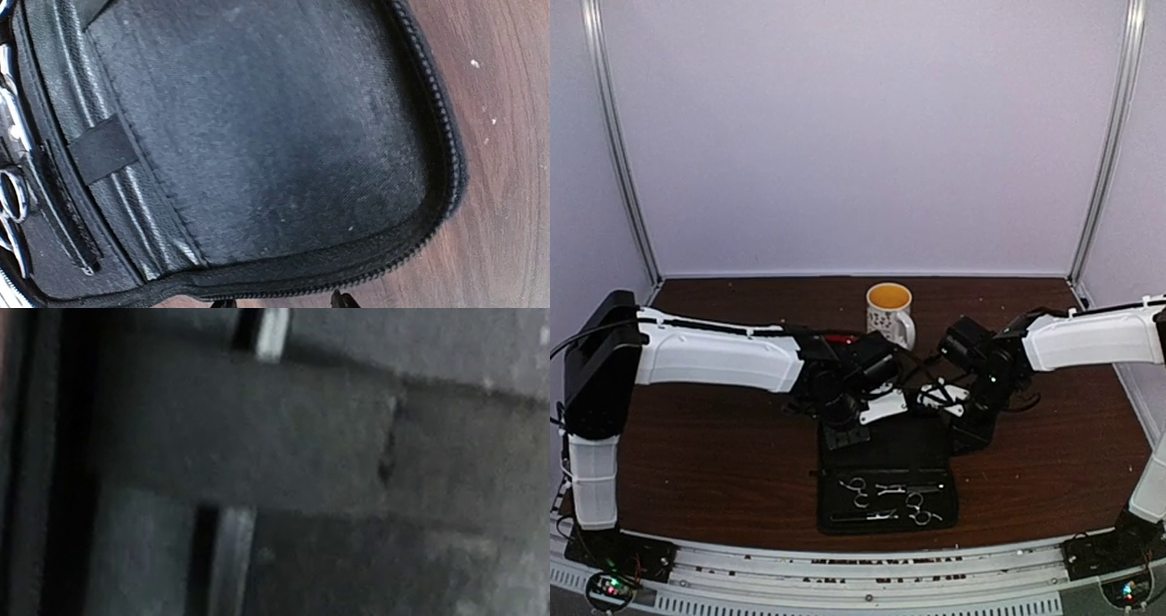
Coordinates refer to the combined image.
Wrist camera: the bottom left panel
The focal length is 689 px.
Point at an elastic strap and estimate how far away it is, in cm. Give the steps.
Position in the image: (352, 439)
Opposite edges: (348, 517), (372, 368)
Size in the image = √((372 - 348)² + (517 - 368)²) = 151 px
True size ≈ 2.1 cm
Depth = focal length · true size / size in the image = 689 · 2.1 / 151 = 9.6 cm
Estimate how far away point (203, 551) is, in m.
0.11
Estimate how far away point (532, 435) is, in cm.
8.9
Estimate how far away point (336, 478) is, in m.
0.10
